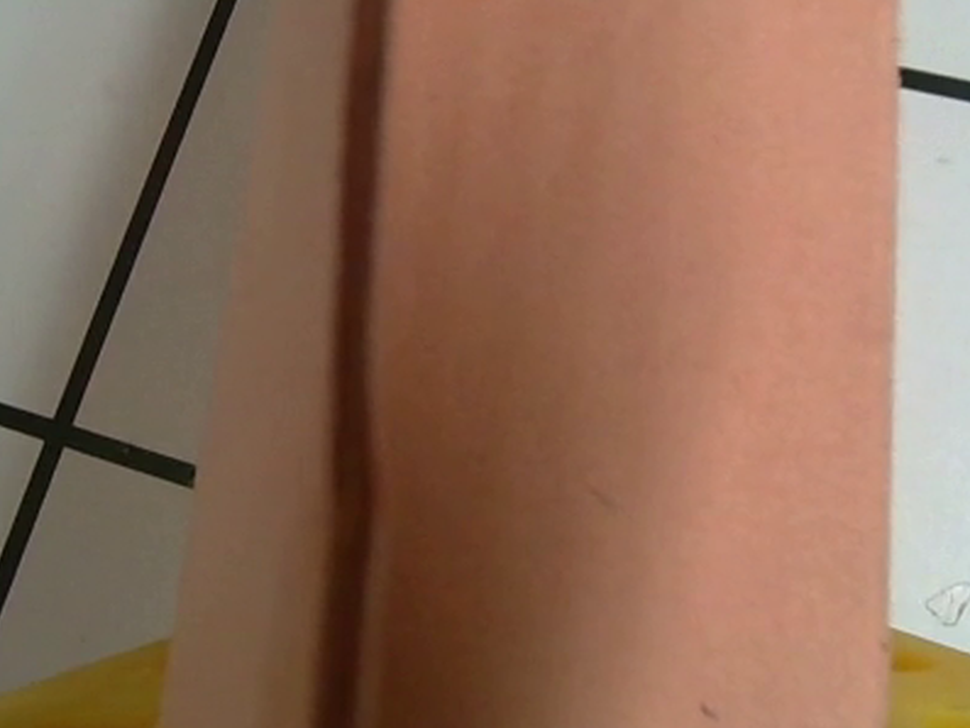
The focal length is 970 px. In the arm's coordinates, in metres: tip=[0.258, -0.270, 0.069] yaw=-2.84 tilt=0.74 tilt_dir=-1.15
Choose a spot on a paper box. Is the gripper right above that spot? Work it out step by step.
Paper box: at (604, 277)
Where the gripper would land: (540, 657)
Error right in the picture ≈ 0.008 m
Error up in the picture ≈ 0.026 m
Picture right, in the arm's axes = (cos(yaw), sin(yaw)) = (cos(-2.84), sin(-2.84)) = (-0.955, -0.297)
Picture up, in the arm's axes = (-sin(yaw), cos(yaw)) = (0.297, -0.955)
Move = error right × picture right + error up × picture up = 0.008 × (-0.955, -0.297) + 0.026 × (0.297, -0.955) = (0.000, -0.027) m
Goal = tip + move = (0.258, -0.270) + (0.000, -0.027) = (0.258, -0.297) m
Length of the move = √(0.000² + (-0.027)²) = 0.027 m
Lined up (within 0.02 m)? 0.027 ≥ 0.02, so no
